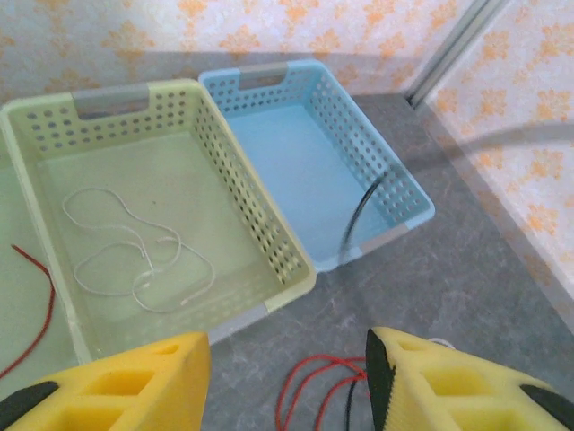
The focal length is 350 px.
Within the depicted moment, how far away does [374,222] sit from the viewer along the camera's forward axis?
51.9 centimetres

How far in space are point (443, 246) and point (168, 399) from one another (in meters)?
0.55

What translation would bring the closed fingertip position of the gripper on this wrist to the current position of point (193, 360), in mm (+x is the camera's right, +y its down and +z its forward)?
(-22, -2, -14)

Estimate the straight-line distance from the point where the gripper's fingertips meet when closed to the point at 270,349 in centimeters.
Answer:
31.1

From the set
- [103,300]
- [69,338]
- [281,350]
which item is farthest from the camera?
[281,350]

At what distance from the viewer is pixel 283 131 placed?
1.820ft

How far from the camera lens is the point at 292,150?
540mm

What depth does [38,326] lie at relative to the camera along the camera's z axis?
12.82 inches

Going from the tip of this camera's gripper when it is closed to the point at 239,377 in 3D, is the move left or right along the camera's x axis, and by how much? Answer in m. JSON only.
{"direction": "left", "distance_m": 0.045}

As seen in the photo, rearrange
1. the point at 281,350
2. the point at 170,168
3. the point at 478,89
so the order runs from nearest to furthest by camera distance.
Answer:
the point at 281,350, the point at 170,168, the point at 478,89

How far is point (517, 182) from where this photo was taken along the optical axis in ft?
2.04

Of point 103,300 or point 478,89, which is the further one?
point 478,89

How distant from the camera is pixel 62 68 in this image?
0.41 m

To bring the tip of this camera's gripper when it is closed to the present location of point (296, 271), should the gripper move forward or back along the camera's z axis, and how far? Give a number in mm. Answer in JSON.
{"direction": "forward", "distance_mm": 277}

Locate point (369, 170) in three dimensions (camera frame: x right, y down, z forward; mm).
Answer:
(129, -69, 525)

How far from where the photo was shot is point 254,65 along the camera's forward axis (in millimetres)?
487

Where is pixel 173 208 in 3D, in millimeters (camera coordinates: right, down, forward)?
(-132, -9, 427)

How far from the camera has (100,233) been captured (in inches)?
15.11

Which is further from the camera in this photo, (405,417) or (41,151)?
(41,151)

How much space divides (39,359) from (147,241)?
14.5cm

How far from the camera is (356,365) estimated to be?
0.41m

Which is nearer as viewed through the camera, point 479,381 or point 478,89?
point 479,381

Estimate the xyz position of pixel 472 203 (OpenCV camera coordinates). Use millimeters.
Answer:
(333, -23, 616)

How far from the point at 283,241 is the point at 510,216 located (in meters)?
0.49

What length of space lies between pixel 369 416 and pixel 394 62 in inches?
22.85

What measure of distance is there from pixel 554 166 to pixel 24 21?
0.74 meters

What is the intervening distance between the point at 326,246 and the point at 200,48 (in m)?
0.31
